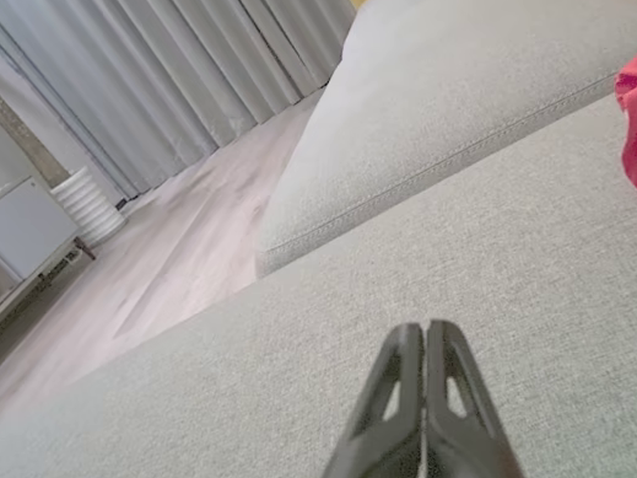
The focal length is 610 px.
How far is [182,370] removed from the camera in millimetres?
407

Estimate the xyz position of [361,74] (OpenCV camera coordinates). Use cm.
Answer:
(7.6, -27.7, 105.2)

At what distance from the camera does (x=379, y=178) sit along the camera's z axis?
639 mm

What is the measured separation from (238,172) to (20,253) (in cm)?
100.1

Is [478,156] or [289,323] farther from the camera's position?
[478,156]

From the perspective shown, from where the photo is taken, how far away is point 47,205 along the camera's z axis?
3.114m

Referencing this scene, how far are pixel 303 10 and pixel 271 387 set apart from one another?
3.569 meters

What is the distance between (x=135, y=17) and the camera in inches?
148.03

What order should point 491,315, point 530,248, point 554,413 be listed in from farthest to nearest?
point 530,248 → point 491,315 → point 554,413

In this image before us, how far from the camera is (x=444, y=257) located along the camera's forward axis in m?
0.320

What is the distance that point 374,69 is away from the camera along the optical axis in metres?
1.011

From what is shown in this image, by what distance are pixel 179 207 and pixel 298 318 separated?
2835 mm

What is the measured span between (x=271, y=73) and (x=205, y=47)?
39.7 cm

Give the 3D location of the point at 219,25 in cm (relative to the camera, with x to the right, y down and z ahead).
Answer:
(-55.0, -121.6, 371.7)

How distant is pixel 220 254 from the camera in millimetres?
2067

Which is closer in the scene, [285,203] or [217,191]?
[285,203]

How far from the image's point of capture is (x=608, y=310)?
21.6 centimetres

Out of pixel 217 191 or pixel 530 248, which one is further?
pixel 217 191

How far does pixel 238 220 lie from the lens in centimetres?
228.9

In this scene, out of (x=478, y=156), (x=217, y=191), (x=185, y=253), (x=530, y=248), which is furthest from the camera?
(x=217, y=191)

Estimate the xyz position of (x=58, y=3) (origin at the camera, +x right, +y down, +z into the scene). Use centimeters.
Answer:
(-144.3, -131.8, 378.4)

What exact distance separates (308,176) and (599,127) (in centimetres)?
42.3

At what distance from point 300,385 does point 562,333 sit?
134mm
